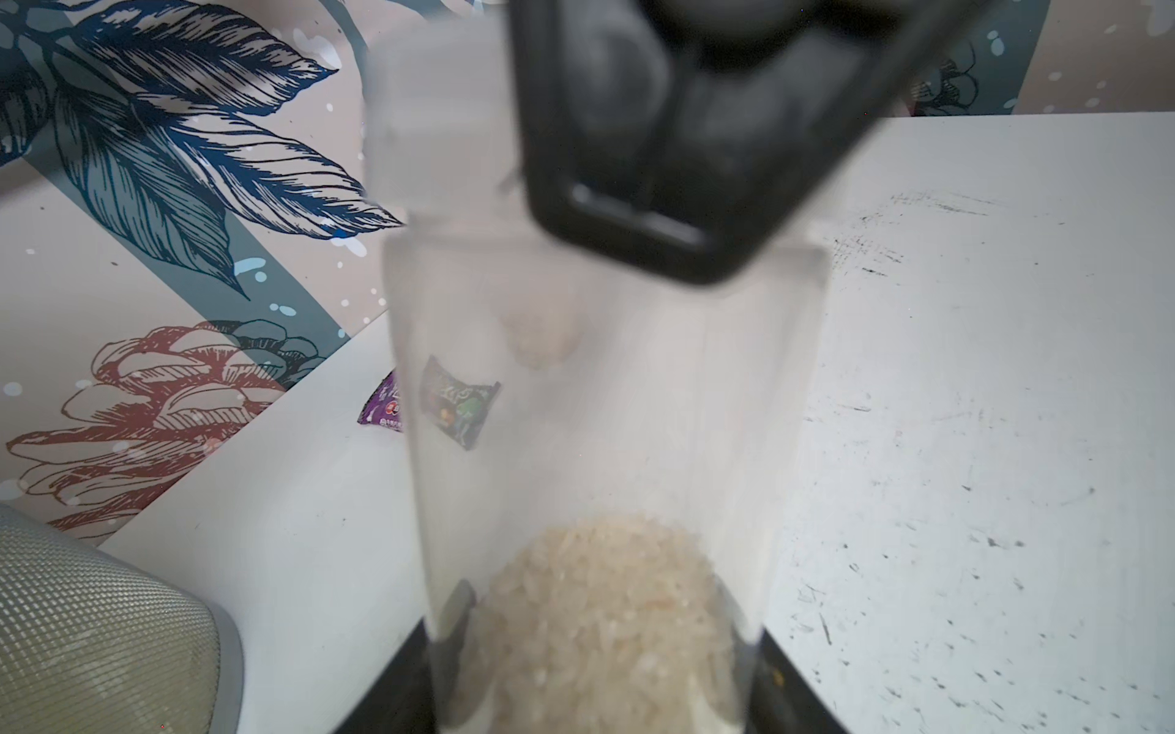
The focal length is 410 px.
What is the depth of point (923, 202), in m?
0.356
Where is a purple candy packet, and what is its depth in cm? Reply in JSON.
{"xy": [381, 411], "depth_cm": 35.3}
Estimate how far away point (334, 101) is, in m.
0.449
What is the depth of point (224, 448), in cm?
41.2
